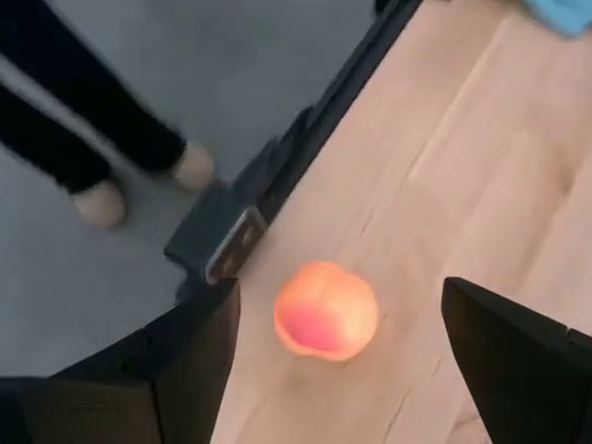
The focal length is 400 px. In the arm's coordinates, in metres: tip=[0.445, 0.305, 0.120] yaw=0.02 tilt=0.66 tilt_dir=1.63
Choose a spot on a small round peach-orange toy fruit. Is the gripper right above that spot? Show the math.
Small round peach-orange toy fruit: pixel (326, 304)
Where the gripper would land: (336, 317)
Offset right in the picture: about -0.005 m
Offset up in the picture: about 0.006 m
Picture right, in the arm's axes = (cos(yaw), sin(yaw)) = (cos(0.02), sin(0.02)) = (1.000, 0.020)
Picture up, in the arm's axes = (-sin(yaw), cos(yaw)) = (-0.020, 1.000)
Move = offset right * picture right + offset up * picture up = -0.005 * (1.000, 0.020) + 0.006 * (-0.020, 1.000) = (-0.005, 0.006) m
New position = tip + move = (0.445, 0.305) + (-0.005, 0.006) = (0.440, 0.311) m
Distance to move = sqrt((-0.005)^2 + 0.006^2) = 0.008 m
Lined up (within 0.02 m)? 0.008 < 0.02, so yes
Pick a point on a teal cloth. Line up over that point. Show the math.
Teal cloth: pixel (572, 20)
Where the gripper would land: (336, 317)
Offset right in the picture: about 0.171 m
Offset up in the picture: about 0.208 m
Picture right, in the arm's axes = (cos(yaw), sin(yaw)) = (cos(0.02), sin(0.02)) = (1.000, 0.020)
Picture up, in the arm's axes = (-sin(yaw), cos(yaw)) = (-0.020, 1.000)
Move = offset right * picture right + offset up * picture up = 0.171 * (1.000, 0.020) + 0.208 * (-0.020, 1.000) = (0.167, 0.211) m
New position = tip + move = (0.445, 0.305) + (0.167, 0.211) = (0.612, 0.516) m
Distance to move = sqrt(0.167^2 + 0.211^2) = 0.269 m
Already lined up (within 0.02 m)? 0.269 >= 0.02, so no
